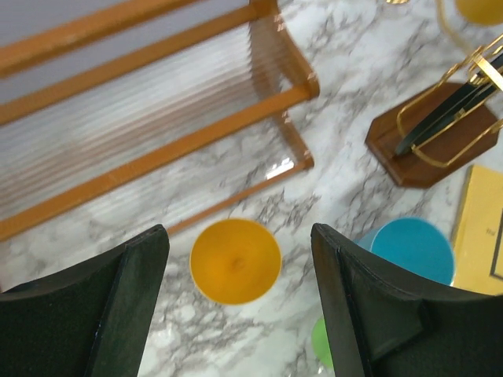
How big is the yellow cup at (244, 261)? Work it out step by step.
Real span ≈ 8.5 cm
Opposite edges: (190, 261), (280, 261)
Span in the image = 280 - 190 = 90 px
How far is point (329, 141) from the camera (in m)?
0.50
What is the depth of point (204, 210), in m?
0.47
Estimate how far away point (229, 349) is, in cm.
41.7
